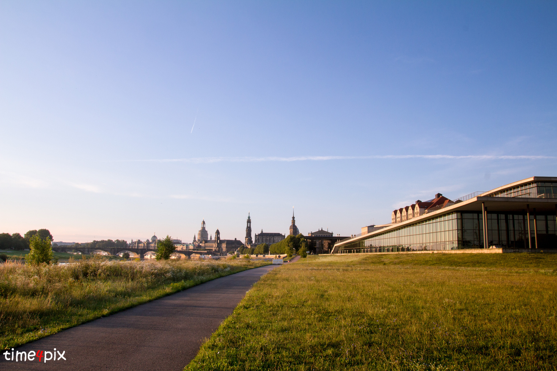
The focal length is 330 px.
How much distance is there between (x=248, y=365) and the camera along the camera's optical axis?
19.7 ft

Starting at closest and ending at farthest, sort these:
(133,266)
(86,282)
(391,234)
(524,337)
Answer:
(524,337) → (86,282) → (133,266) → (391,234)

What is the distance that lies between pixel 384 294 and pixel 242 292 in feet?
23.7

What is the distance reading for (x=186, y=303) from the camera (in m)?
13.3

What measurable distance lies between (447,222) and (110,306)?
53.4 meters

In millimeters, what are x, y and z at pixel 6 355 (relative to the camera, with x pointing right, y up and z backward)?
(-5502, -3438, -6656)

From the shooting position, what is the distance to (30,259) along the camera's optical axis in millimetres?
25797

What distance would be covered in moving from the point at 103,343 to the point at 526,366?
8.71 m

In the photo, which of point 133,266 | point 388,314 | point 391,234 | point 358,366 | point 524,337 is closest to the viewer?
point 358,366

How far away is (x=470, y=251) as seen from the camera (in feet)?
143

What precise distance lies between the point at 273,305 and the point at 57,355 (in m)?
6.78

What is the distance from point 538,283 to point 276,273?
755 inches

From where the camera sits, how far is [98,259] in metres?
22.3

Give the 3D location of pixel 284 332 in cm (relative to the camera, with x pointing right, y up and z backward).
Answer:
(16, -363, -812)

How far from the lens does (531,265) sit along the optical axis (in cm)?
3192

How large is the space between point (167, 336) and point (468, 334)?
24.0 ft

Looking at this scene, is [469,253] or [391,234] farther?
[391,234]

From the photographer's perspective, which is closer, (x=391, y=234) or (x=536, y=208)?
(x=536, y=208)

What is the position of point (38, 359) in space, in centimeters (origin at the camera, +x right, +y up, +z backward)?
(-478, -347, -655)

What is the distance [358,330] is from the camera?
27.2 feet

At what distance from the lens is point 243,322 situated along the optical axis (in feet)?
30.7

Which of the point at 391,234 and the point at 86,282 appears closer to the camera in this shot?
the point at 86,282

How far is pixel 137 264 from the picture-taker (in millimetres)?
23547
